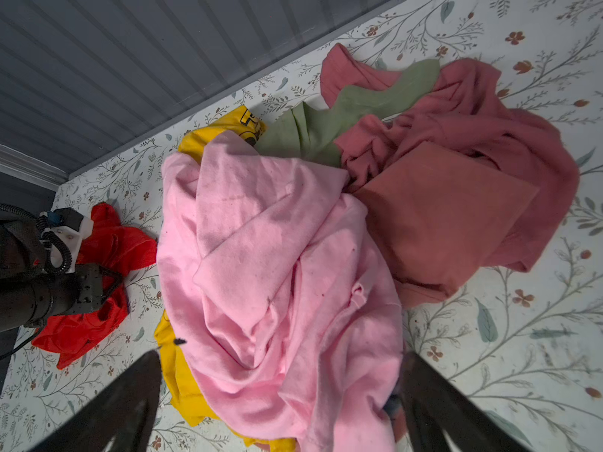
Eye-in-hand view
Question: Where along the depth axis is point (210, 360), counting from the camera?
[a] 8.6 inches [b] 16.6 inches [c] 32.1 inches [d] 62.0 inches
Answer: a

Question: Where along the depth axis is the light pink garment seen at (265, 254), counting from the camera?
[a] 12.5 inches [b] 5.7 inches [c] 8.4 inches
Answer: c

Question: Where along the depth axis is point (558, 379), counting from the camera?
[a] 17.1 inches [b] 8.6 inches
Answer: b

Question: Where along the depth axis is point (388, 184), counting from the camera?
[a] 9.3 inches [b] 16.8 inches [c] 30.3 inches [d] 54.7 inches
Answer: a

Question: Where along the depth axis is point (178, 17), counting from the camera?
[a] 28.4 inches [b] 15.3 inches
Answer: b

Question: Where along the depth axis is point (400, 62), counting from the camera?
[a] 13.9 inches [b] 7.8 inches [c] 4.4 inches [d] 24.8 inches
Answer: a

